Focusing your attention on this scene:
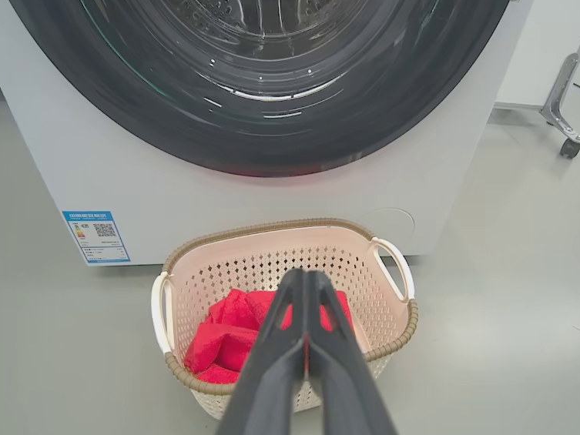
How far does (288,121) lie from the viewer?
42.2cm

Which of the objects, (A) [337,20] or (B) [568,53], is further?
(B) [568,53]

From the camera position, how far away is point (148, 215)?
1.780 feet

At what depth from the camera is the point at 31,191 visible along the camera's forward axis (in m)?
0.79

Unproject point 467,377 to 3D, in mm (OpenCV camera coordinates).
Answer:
(245, 222, 505)

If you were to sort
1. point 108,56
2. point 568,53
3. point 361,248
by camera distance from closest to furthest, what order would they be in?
point 108,56
point 361,248
point 568,53

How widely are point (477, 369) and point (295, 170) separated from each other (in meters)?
0.38

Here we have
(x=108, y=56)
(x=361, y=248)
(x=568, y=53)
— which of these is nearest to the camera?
(x=108, y=56)

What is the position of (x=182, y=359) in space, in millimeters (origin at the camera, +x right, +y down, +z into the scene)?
(-111, 148, 399)

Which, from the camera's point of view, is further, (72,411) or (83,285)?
(83,285)

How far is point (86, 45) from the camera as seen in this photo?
14.66 inches

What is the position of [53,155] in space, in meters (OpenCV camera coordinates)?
(-0.287, -0.076, 0.475)

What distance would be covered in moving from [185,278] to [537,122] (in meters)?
1.21

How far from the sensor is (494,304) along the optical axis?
60.5 cm

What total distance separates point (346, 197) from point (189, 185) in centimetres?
21.7

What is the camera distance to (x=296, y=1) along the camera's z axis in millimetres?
407

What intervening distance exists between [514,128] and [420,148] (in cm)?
82.9

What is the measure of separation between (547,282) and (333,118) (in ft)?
1.71

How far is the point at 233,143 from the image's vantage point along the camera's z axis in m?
0.43

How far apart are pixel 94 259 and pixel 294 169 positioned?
0.36 meters

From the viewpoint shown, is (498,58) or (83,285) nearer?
(498,58)

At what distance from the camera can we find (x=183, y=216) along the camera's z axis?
1.796 feet

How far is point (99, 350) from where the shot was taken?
526mm
